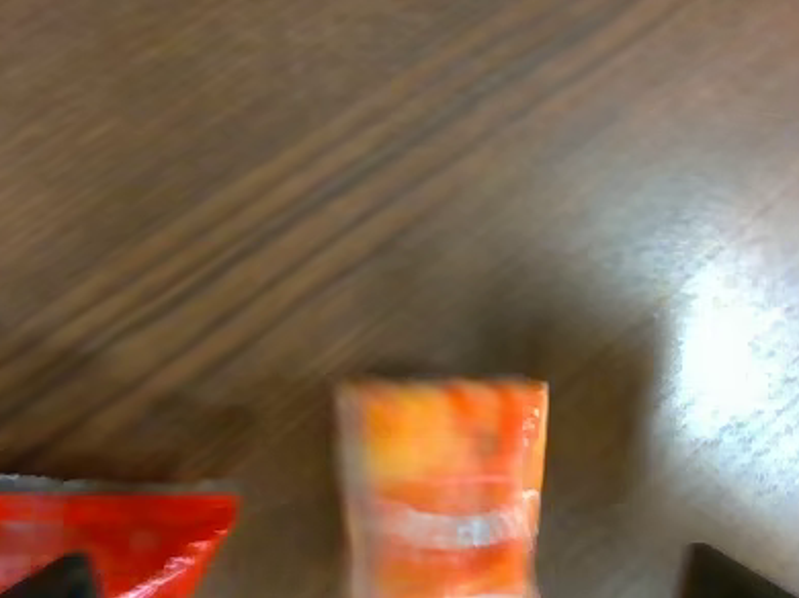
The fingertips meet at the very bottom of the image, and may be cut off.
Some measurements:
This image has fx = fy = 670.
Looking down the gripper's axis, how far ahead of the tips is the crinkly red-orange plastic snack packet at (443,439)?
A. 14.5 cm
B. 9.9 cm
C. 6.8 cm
C. 6.8 cm

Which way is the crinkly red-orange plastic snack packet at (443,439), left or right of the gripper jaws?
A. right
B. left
A. right

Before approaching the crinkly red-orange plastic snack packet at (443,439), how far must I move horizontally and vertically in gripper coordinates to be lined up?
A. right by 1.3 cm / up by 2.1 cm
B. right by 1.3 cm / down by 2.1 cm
B. right by 1.3 cm / down by 2.1 cm

